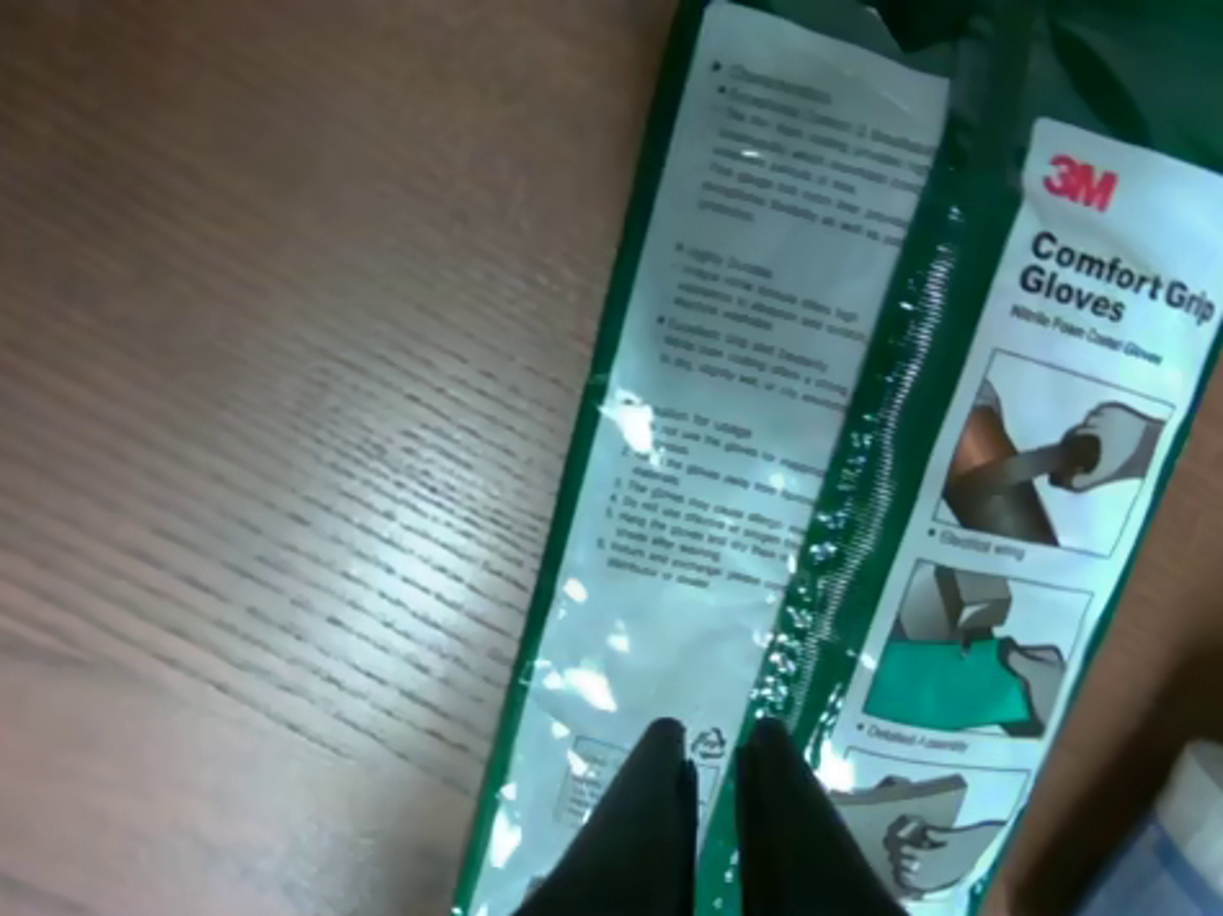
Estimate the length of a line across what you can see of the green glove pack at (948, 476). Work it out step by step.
Real size ≈ 13.3 cm
Edge pixels: (588, 387), (1144, 525)
Size in pixels = sqrt((1144 - 588)^2 + (525 - 387)^2) = 573 px
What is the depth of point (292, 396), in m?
0.180
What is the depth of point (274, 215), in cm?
17.0
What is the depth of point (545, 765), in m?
0.195
